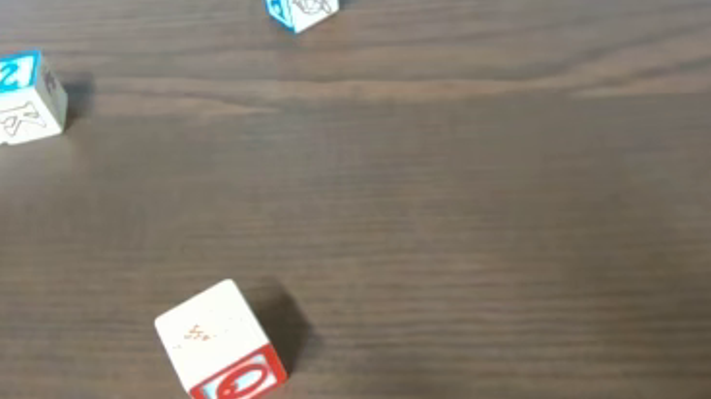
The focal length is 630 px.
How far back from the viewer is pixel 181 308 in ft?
0.69

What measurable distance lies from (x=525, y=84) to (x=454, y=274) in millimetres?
113

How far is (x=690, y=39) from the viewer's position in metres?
0.31

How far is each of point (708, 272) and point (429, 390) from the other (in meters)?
0.11

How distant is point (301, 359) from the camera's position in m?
0.22

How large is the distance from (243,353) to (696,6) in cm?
28.5

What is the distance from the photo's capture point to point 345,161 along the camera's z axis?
0.28 m

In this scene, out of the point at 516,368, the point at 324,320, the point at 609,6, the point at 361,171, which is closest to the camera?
the point at 516,368

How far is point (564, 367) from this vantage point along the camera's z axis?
208 mm

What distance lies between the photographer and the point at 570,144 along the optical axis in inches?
10.77

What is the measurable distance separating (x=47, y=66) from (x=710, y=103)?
31.8cm

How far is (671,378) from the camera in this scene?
0.658 feet

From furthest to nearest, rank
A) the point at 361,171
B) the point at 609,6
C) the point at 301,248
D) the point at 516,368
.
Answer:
the point at 609,6
the point at 361,171
the point at 301,248
the point at 516,368

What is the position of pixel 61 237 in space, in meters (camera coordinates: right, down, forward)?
(-0.129, 0.017, 0.276)

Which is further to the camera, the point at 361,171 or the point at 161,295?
the point at 361,171

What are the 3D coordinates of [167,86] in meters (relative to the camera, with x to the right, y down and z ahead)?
(-0.098, -0.059, 0.336)

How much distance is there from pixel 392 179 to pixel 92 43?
8.24 inches

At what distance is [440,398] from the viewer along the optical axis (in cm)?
20.7

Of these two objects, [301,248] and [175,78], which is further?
[175,78]

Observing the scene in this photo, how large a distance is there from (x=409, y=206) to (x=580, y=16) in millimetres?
150

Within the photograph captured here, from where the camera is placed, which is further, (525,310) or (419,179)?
(419,179)

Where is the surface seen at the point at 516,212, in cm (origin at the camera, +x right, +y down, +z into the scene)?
(6.5, 0.5, 25.4)

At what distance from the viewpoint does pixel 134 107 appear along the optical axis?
32.9 centimetres
